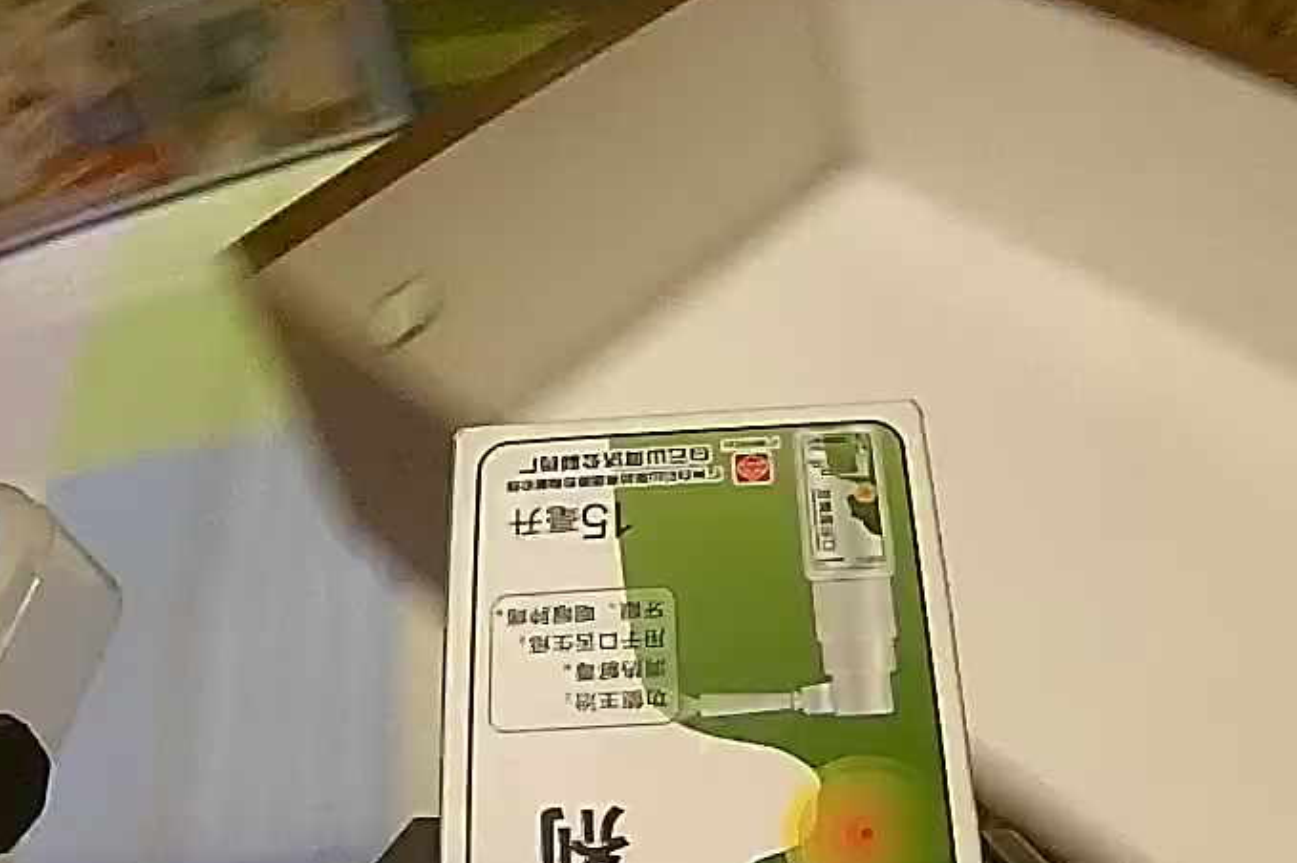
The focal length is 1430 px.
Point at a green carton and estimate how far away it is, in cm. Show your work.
Position in the image: (719, 839)
Edges: (443, 842), (976, 828)
Size in pixels = √((976 − 443)² + (842 − 828)²) = 533 px
Real size ≈ 4.6 cm
Depth = focal length × real size / size in pixels = 1430 × 4.6 / 533 = 12.3 cm
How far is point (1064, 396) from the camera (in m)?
0.453
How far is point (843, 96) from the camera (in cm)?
51.5
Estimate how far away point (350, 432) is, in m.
0.383
